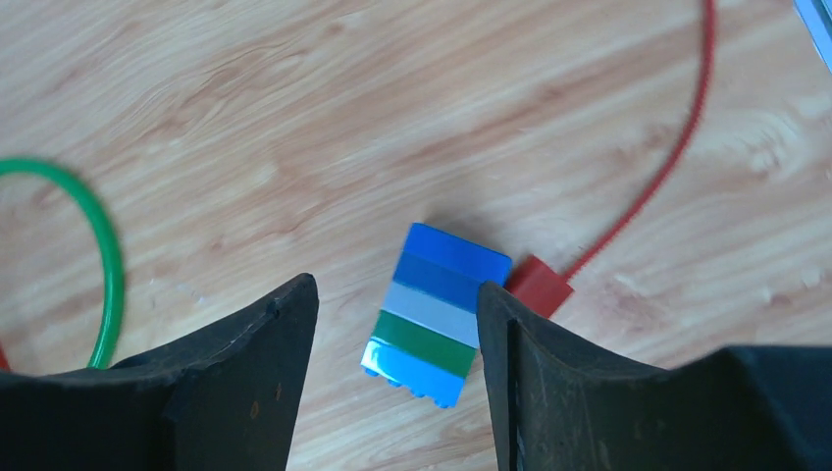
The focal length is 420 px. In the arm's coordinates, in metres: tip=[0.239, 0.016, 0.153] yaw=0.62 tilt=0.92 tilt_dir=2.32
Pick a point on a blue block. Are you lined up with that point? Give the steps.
Blue block: pixel (481, 264)
Where the gripper would land if it went straight down: (434, 268)
Offset right in the picture ≈ 0.028 m
Offset up in the picture ≈ 0.002 m
Picture right, in the arm's axes = (cos(yaw), sin(yaw)) = (cos(0.62), sin(0.62)) = (0.814, 0.581)
Picture up, in the arm's axes = (-sin(yaw), cos(yaw)) = (-0.581, 0.814)
Move = offset right * picture right + offset up * picture up = 0.028 * (0.814, 0.581) + 0.002 * (-0.581, 0.814) = (0.022, 0.018) m
Target = tip + move = (0.239, 0.016) + (0.022, 0.018) = (0.261, 0.034) m
Distance to move = sqrt(0.022^2 + 0.018^2) = 0.028 m
Lined up (within 0.02 m)? 0.028 >= 0.02, so no
